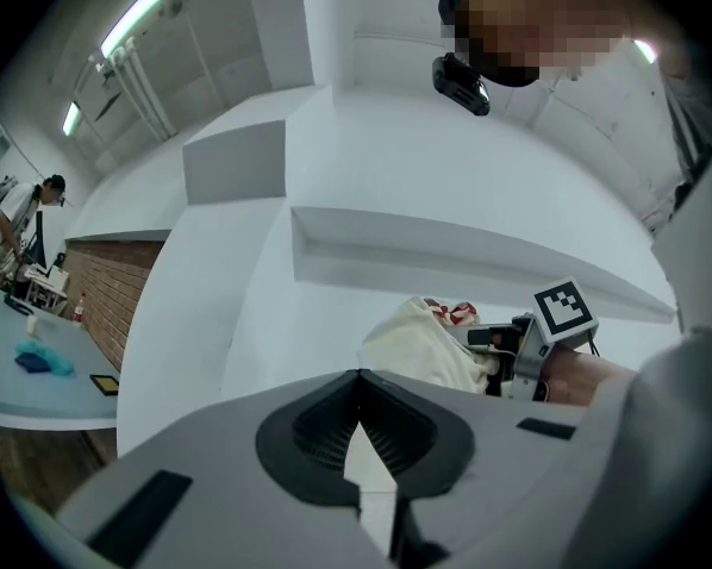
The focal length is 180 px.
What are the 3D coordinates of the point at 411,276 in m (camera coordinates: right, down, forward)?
(0.168, -0.024, 0.533)

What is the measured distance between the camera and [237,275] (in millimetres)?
330

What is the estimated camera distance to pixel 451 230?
43.6cm

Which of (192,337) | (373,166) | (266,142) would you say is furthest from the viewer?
(373,166)

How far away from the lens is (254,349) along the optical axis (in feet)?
1.132

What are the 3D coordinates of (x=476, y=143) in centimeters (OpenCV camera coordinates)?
(56.1, -65.3, 60.9)

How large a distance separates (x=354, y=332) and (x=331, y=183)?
0.423 metres

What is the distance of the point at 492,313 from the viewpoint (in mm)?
482

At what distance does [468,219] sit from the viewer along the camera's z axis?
1.369ft

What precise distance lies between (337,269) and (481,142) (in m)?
0.922

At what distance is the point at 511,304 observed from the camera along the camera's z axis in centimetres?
49.1

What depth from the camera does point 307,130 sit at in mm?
442

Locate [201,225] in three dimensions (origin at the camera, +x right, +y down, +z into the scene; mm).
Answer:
(-432, -165, 398)

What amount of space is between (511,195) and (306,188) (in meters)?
0.676

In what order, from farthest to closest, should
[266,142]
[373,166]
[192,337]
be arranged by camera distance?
1. [373,166]
2. [266,142]
3. [192,337]

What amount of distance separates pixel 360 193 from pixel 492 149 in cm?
75.1

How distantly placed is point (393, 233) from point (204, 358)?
0.538 metres

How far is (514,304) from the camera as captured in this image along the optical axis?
0.490 meters

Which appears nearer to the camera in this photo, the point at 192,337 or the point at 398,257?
the point at 192,337

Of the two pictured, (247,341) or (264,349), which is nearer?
(247,341)

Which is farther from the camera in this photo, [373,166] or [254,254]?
[373,166]

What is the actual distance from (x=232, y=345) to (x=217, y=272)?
0.560ft

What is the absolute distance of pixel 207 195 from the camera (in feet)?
1.404
